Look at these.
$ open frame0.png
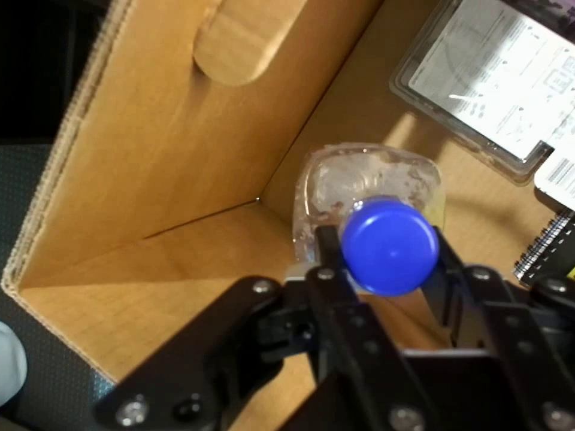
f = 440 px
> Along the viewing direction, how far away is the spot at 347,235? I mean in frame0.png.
Roughly 14.1 centimetres
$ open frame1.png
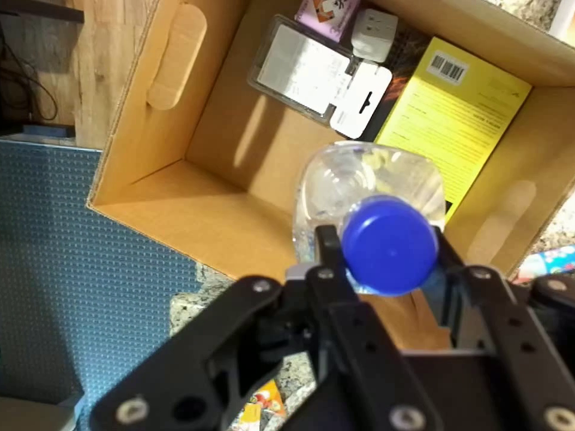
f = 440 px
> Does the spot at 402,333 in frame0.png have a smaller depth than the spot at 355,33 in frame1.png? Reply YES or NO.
YES
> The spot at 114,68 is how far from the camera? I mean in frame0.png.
Roughly 15.0 centimetres
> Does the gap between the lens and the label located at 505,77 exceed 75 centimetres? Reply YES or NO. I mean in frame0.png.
NO
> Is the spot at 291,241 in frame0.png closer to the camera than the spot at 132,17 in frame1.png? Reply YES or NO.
YES
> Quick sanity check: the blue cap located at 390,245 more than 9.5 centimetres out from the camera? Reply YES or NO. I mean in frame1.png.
YES
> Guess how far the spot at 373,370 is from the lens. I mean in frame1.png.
Roughly 8.2 centimetres
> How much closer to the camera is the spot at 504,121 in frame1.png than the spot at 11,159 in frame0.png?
88.1 centimetres
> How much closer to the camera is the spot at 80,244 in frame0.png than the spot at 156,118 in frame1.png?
28.0 centimetres
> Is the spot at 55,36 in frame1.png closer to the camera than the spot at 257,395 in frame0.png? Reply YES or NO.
NO
